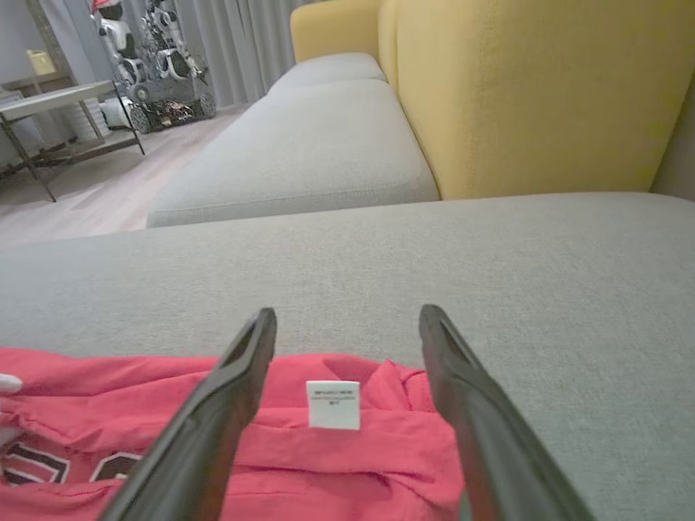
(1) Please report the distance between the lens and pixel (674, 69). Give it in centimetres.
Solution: ~46.3 centimetres
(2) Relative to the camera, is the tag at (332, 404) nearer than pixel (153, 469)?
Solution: no
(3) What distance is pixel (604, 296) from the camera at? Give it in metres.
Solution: ~0.278 metres
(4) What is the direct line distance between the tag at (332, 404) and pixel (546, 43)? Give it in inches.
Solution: ~20.0 inches
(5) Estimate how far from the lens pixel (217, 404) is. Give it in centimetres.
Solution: ~7.3 centimetres
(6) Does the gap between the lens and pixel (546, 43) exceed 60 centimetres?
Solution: no
